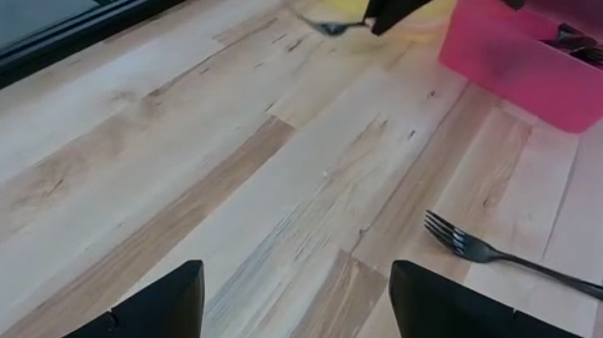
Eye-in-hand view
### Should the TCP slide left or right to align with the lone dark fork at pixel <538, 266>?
right

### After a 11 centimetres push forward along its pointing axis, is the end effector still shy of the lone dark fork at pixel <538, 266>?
yes

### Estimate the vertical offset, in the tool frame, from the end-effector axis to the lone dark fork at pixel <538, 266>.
8.8 centimetres down

